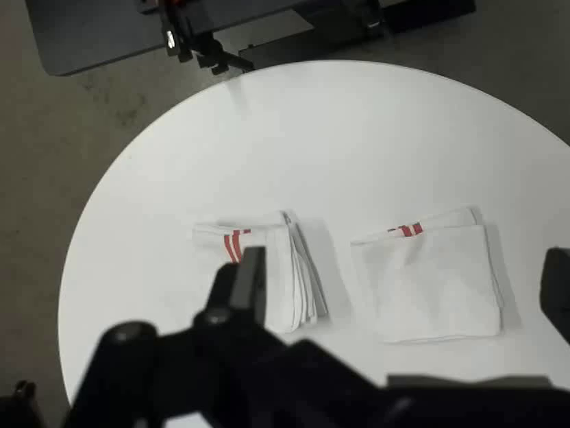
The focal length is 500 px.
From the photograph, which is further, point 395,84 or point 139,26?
point 139,26

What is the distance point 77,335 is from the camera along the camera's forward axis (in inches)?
33.71

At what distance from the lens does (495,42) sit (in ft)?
4.251

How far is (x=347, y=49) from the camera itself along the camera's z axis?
140.8 cm

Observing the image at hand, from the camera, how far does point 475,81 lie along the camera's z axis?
4.365 feet

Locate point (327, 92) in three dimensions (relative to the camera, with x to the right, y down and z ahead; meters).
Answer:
(0.057, -0.160, 0.661)

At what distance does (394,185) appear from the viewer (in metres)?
0.658

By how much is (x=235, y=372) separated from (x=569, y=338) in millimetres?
102

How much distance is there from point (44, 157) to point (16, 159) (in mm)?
118

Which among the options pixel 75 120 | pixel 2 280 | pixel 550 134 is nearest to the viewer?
pixel 550 134

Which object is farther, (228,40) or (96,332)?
(228,40)

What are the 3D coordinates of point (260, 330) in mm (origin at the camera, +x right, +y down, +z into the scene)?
(-5, 26, 113)

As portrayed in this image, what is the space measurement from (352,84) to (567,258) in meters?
0.537

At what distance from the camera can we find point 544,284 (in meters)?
0.158

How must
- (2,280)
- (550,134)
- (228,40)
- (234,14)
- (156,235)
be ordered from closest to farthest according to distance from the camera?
(550,134) → (234,14) → (156,235) → (228,40) → (2,280)

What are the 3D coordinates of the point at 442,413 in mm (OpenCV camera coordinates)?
(27, 34, 85)

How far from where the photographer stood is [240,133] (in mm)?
705

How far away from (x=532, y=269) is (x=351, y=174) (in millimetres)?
261

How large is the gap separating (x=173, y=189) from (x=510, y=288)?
0.488m

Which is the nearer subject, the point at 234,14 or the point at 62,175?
the point at 234,14

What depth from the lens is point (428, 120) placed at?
2.069 ft

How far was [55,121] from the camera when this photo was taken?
67.75 inches

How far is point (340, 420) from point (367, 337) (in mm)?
652
